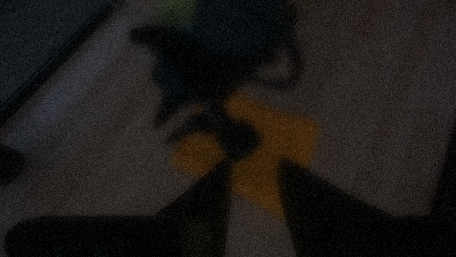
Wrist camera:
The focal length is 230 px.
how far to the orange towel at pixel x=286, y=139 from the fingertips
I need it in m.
about 0.271 metres
